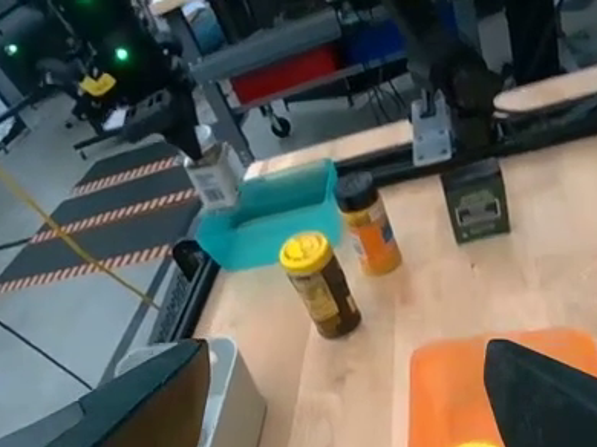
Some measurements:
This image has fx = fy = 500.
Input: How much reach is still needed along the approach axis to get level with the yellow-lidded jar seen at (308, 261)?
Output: 334 millimeters
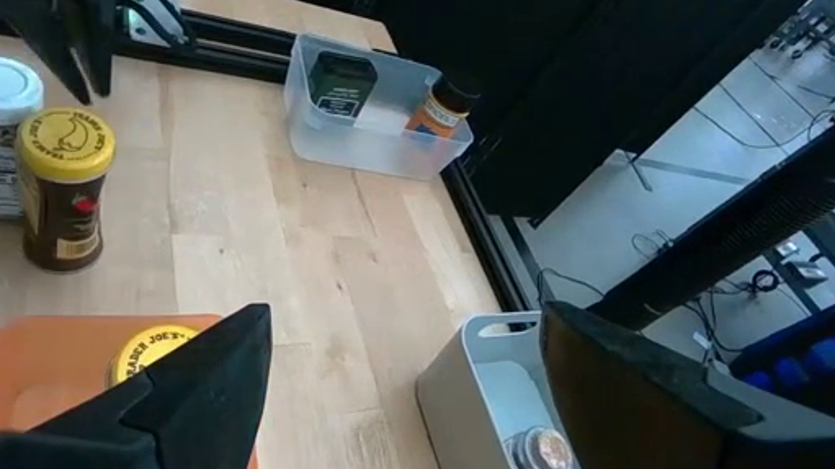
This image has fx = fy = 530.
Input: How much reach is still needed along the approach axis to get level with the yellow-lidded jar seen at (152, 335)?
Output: 113 millimeters
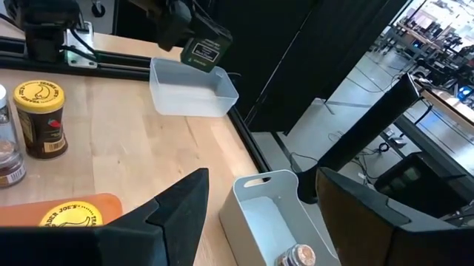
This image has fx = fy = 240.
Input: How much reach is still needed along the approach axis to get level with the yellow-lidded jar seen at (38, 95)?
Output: 190 millimeters
